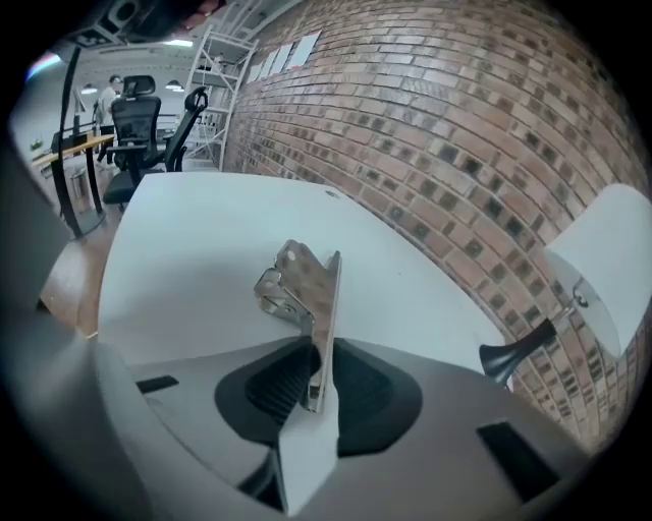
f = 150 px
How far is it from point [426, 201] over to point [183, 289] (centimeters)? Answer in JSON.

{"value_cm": 53.7}

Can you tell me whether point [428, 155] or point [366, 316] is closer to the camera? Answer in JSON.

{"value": "point [366, 316]"}

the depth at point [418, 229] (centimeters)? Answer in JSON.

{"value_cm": 41.7}

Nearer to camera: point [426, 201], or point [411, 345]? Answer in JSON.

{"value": "point [411, 345]"}

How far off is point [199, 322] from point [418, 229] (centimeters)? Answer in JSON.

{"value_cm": 51.5}

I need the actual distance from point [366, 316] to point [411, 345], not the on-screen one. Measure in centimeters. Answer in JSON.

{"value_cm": 6.5}

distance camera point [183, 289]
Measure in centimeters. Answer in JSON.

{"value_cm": 10.4}

